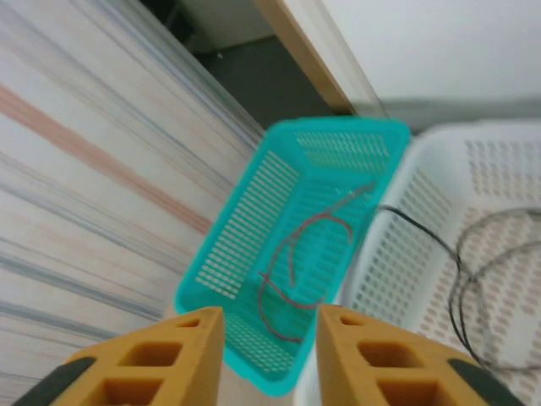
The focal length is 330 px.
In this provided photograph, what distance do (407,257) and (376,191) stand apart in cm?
8.2

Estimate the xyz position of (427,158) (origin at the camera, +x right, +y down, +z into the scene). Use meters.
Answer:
(0.180, -0.048, 0.376)

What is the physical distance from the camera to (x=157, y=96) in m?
0.652

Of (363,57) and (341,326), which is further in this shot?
(363,57)

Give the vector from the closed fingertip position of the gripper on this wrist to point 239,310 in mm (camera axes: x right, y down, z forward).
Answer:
(-47, 144, 445)

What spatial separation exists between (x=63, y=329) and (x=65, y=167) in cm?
31.0

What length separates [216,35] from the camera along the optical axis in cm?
342.4

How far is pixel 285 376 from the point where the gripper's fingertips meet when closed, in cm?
28.0

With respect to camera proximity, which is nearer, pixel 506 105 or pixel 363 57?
pixel 506 105

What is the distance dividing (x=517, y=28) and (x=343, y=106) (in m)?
0.315

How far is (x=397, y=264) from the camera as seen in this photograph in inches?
14.54

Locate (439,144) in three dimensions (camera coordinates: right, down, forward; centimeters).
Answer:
(19.2, -6.3, 37.0)

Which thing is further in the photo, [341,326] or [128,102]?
[128,102]

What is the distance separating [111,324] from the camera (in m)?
0.687

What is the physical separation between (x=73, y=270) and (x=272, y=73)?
237.7 centimetres

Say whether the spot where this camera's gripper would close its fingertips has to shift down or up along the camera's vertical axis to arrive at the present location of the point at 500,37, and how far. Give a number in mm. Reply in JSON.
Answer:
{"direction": "up", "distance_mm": 218}

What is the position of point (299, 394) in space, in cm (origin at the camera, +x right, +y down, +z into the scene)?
(3.0, 18.3, 31.4)

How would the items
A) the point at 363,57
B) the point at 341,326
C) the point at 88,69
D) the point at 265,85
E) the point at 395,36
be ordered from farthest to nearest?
the point at 265,85 → the point at 88,69 → the point at 363,57 → the point at 395,36 → the point at 341,326

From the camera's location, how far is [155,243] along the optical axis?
714 mm

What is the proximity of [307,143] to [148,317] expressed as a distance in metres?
0.517

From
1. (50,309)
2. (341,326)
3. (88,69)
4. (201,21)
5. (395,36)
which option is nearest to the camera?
(341,326)

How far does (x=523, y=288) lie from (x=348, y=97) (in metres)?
0.418

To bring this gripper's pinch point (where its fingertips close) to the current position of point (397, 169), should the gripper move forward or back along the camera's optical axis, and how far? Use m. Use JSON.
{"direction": "forward", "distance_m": 0.285}

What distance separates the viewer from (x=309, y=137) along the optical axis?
0.544m

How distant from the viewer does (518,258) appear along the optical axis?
346mm

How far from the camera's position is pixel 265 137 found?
0.573 m

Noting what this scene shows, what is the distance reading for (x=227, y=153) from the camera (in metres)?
0.780
